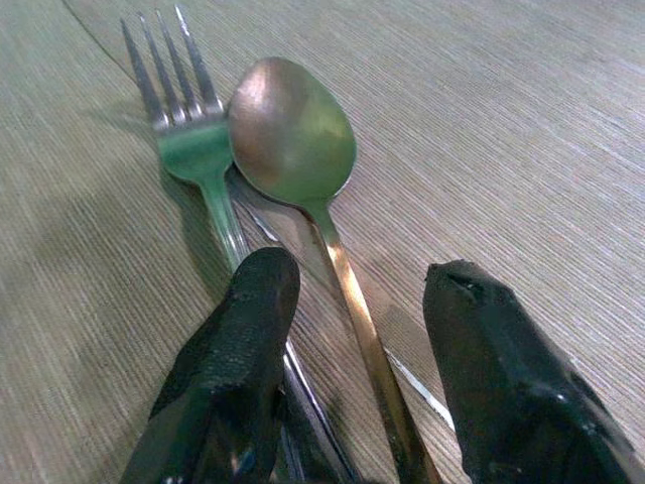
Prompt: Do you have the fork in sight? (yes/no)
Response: Yes

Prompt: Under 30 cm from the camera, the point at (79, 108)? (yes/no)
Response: Yes

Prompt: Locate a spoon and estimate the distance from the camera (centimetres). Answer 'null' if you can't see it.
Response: (292, 130), 13.9 cm

